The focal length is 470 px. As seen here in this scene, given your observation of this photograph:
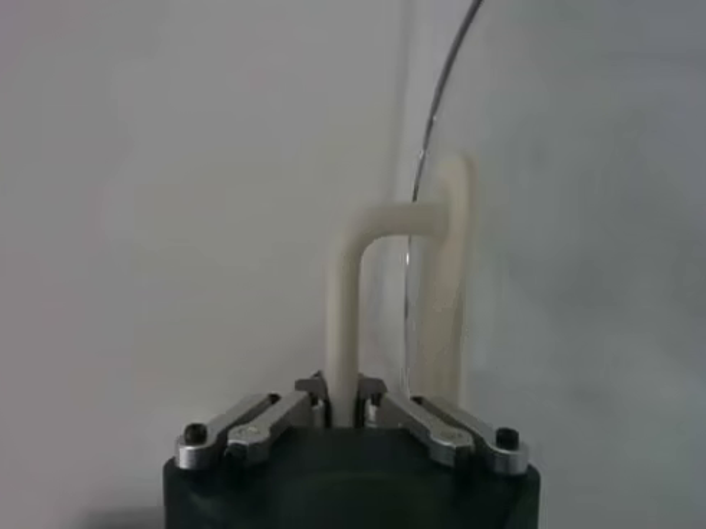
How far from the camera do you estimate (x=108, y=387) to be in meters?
0.617

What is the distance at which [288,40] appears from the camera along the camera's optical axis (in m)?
0.479

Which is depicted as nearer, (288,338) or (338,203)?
(338,203)

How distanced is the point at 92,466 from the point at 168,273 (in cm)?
34.6

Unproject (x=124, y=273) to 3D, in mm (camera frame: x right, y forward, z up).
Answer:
(-278, 556, -11)

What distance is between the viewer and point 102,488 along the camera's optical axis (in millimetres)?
687

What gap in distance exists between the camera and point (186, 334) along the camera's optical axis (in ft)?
1.966

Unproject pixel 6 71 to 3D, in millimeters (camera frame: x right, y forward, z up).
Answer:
(-353, 454, 197)

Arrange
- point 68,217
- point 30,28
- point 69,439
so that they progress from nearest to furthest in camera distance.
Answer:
point 30,28 → point 68,217 → point 69,439

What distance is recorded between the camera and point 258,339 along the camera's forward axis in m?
0.616

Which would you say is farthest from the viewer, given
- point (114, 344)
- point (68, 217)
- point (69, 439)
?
point (69, 439)

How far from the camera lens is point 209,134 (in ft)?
1.657

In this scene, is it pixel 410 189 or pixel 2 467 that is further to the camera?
pixel 2 467

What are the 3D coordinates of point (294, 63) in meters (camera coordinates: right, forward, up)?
(-0.062, 0.488, 0.208)

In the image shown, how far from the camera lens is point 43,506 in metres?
0.691

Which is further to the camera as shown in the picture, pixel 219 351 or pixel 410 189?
pixel 219 351

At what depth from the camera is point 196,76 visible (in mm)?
481

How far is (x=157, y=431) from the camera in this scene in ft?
2.155

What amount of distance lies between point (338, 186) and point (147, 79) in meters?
0.232

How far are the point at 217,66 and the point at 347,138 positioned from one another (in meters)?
0.155

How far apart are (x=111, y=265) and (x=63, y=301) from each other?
81 millimetres

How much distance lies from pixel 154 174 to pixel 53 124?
4.46 inches

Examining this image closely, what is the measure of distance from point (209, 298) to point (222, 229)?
94mm
